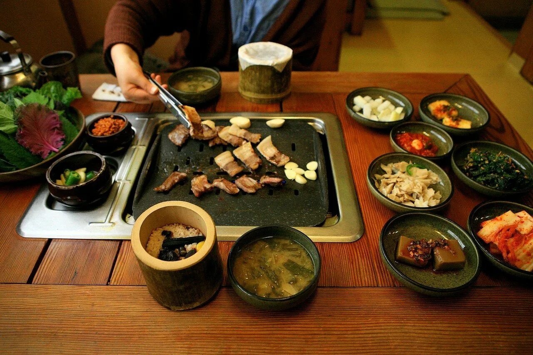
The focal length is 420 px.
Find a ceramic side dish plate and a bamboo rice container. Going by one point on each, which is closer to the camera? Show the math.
Ceramic side dish plate: at (427, 274), depth ≈ 51.8 cm
Bamboo rice container: at (183, 272), depth ≈ 44.7 cm
Comparison: 44.7 < 51.8
Answer: bamboo rice container
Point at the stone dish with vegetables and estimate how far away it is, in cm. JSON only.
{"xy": [408, 182], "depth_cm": 60.5}
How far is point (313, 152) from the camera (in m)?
0.706
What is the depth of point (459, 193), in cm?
63.5
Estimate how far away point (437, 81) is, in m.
0.871
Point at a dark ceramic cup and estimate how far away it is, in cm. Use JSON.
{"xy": [277, 234], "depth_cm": 53.8}
